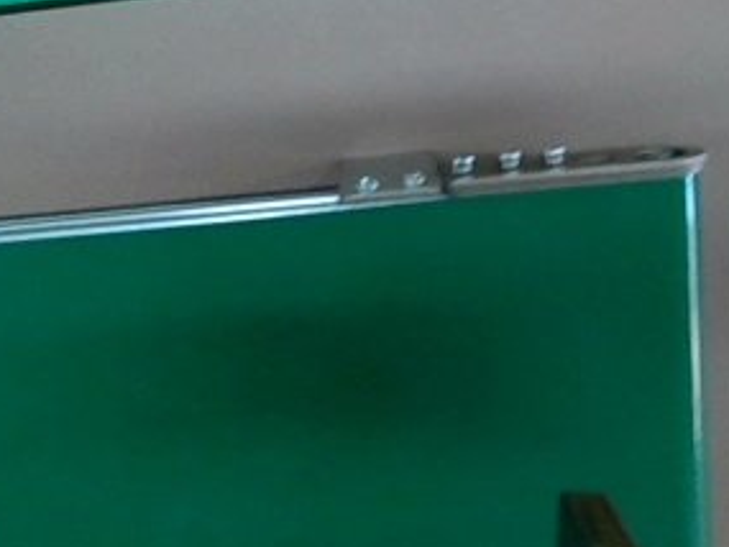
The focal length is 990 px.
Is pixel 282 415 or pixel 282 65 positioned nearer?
pixel 282 415

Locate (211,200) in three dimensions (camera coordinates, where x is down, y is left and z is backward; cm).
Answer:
(-2.6, 5.3, -34.0)

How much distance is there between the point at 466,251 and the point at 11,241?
0.478 ft

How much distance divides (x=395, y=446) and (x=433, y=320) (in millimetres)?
45

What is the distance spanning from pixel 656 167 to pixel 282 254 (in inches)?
4.69

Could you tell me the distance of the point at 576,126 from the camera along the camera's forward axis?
370mm

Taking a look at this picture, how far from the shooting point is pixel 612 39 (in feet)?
1.18

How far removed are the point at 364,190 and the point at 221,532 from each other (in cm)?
12.7

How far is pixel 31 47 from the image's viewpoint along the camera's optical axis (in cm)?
36.7

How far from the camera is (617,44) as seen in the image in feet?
1.18

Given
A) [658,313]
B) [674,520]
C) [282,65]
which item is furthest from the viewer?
[282,65]

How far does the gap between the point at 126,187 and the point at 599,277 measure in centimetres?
18.3

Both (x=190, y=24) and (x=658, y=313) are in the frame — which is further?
(x=190, y=24)

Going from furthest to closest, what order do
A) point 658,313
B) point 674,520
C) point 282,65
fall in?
point 282,65, point 674,520, point 658,313

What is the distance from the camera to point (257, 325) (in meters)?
0.32

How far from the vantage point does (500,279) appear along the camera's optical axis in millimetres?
316

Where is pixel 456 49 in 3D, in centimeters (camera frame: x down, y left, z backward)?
(-8.3, -3.4, -36.2)

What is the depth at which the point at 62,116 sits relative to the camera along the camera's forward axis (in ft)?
1.23

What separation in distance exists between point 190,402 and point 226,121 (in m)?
0.11

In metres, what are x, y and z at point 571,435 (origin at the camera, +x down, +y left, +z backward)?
(0.052, -0.067, -0.332)

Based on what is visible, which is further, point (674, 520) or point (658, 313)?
point (674, 520)

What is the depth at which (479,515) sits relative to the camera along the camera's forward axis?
13.40 inches

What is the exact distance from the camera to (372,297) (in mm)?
319
